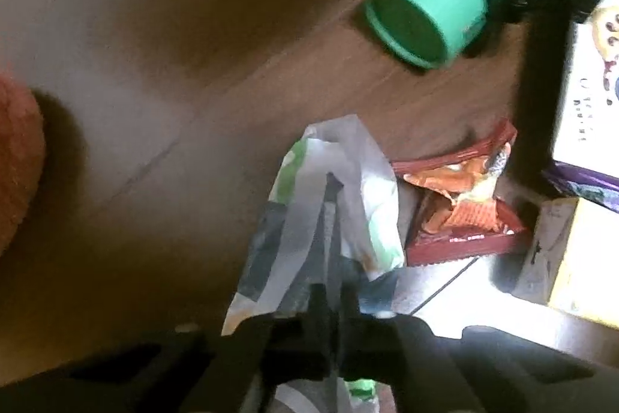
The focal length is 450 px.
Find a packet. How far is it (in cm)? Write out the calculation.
Location: (461, 218)
Opposite edges: (455, 153), (470, 256)
Span in pixels = sqrt((470 - 455)**2 + (256 - 153)**2) = 104 px
Actual span ~ 4.7 cm
Distance = focal length * actual span / span in pixels = 450 * 4.7 / 104 = 20.3 cm
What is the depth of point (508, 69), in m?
0.22
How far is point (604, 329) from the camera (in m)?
0.20
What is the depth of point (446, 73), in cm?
22.0
